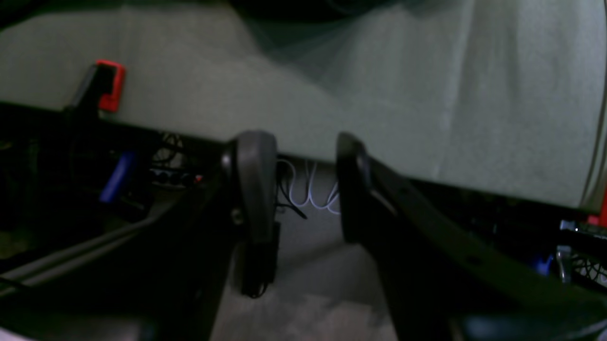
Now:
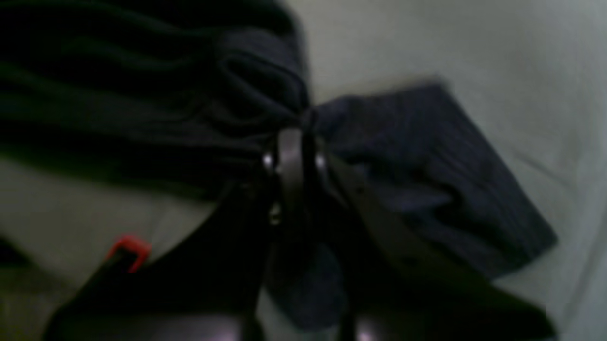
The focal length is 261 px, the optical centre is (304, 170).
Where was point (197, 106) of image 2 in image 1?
out of view
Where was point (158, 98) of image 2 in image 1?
out of view
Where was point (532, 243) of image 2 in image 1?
out of view
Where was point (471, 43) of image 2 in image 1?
out of view
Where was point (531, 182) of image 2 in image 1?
out of view
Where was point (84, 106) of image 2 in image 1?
out of view
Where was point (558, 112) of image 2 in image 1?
out of view
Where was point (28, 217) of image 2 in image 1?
[30, 74]
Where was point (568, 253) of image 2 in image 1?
out of view
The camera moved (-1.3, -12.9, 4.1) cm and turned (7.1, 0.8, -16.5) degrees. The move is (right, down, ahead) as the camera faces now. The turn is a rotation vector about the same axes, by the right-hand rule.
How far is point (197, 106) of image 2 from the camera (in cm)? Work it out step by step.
In image 1: out of view, so can't triangulate
Estimated depth ≈ 13.5 cm
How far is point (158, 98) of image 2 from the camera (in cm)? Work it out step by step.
In image 1: out of view, so can't triangulate
Estimated depth ≈ 13.8 cm
